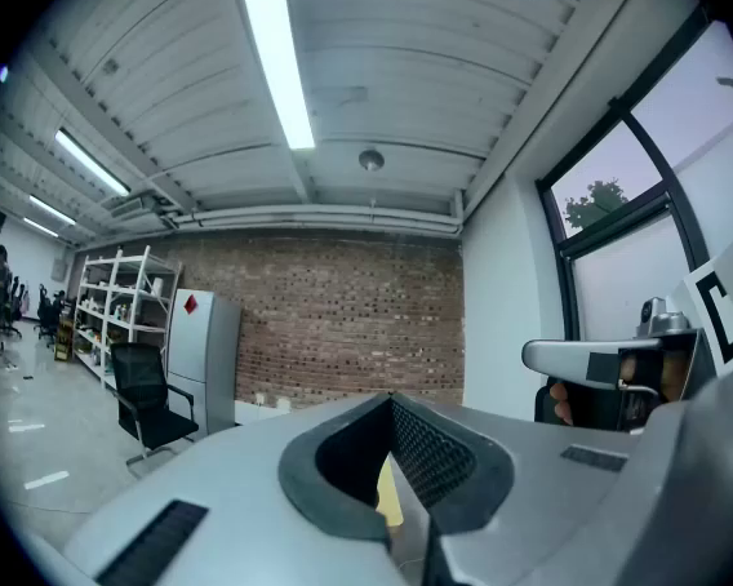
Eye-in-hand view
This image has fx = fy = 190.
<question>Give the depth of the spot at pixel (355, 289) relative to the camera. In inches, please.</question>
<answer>84.8in.</answer>
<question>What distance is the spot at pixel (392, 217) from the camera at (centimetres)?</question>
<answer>198.9cm.</answer>
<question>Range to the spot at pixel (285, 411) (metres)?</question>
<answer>1.870m.</answer>
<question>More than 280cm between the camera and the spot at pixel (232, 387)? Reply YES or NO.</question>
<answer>NO.</answer>
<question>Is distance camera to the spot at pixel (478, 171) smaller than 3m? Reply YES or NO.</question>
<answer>YES.</answer>
